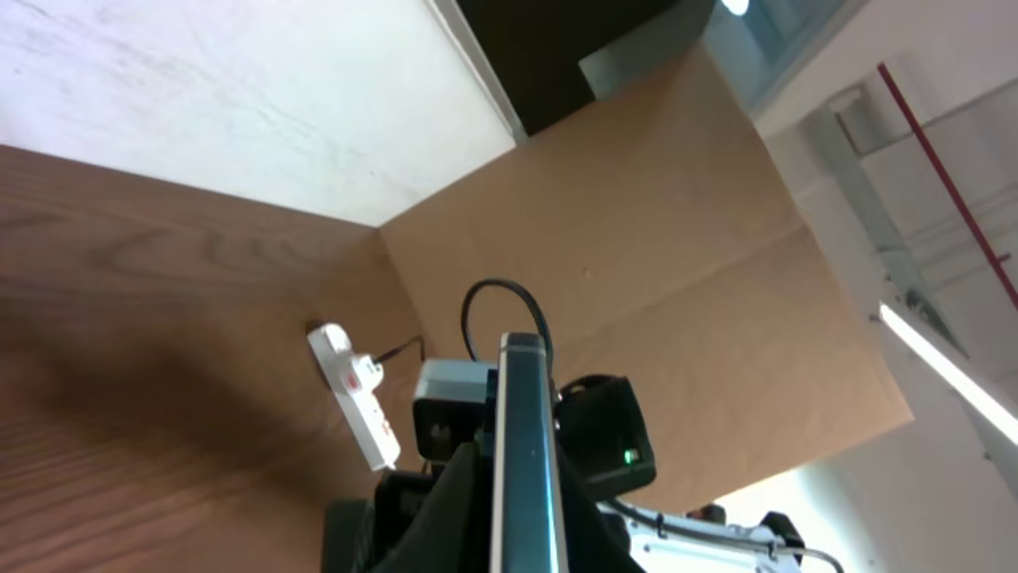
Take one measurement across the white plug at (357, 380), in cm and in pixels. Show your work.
Actual span ≈ 20.5 cm
Edge pixels: (329, 324), (396, 458)
Span in the image = √((396 - 329)² + (458 - 324)²) = 150 px
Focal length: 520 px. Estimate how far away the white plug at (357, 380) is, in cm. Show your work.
Depth = focal length · actual span / span in the image = 520 · 20.5 / 150 = 71.1 cm
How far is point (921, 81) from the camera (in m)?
2.456
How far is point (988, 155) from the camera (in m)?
2.510
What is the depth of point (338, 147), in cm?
70.7
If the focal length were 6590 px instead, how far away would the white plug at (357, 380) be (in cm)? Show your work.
Depth = focal length · actual span / span in the image = 6590 · 20.5 / 150 = 900.6 cm
